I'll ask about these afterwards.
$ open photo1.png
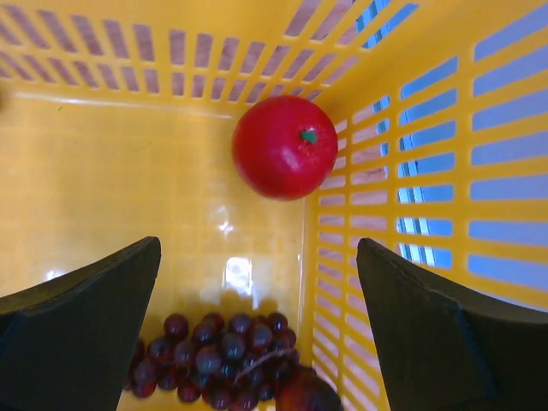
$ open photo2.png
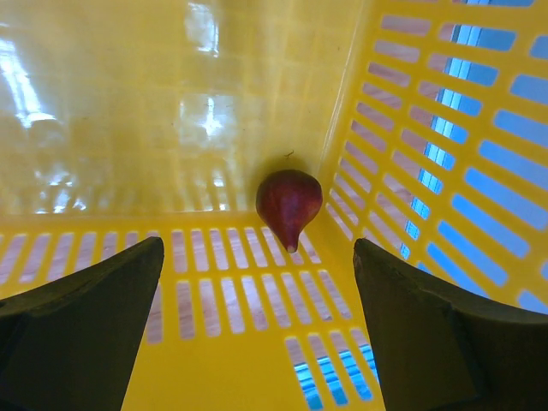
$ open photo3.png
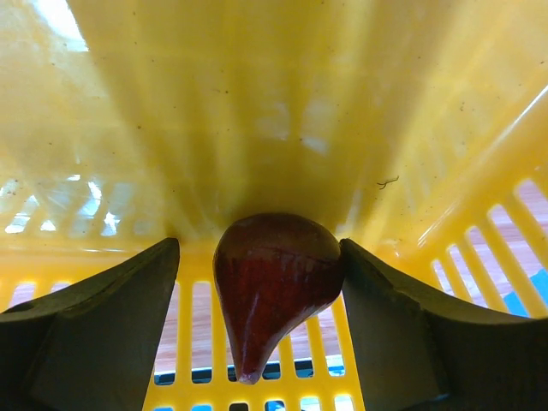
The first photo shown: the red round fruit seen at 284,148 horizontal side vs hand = right
